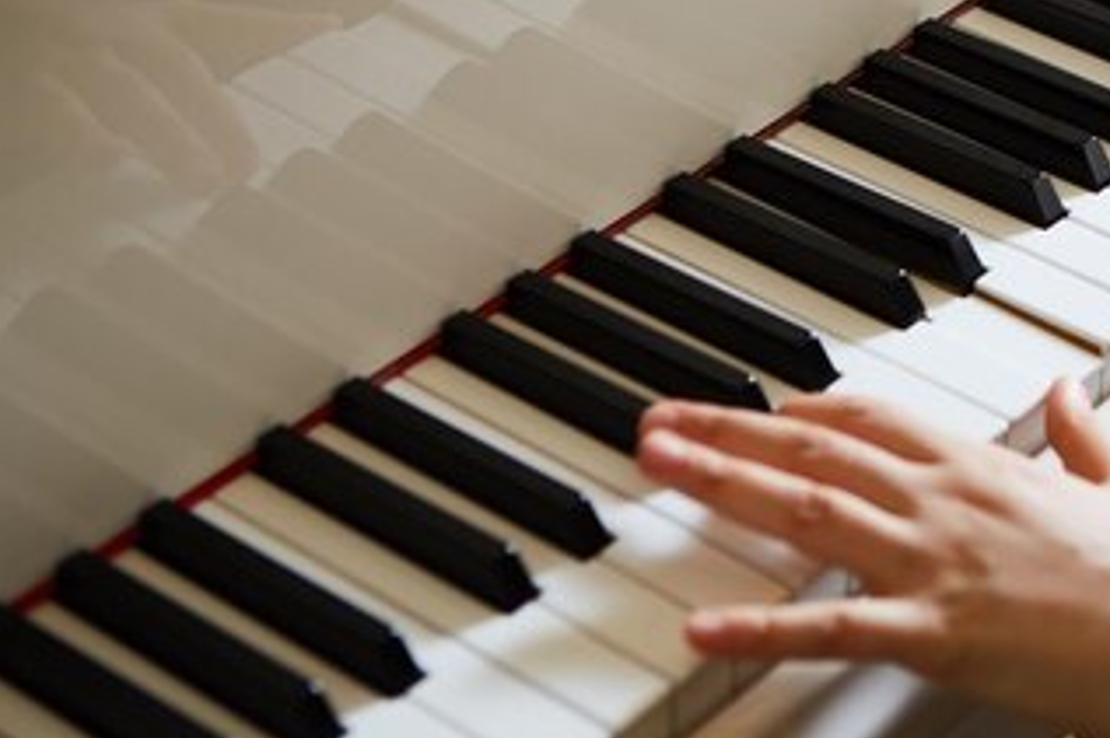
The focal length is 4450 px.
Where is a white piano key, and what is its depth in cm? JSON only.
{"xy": [852, 327], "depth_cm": 135.7}
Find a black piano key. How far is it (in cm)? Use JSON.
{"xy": [197, 652], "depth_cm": 122.6}
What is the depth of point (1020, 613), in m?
1.231
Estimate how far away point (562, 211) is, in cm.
136.7
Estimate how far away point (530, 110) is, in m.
1.331
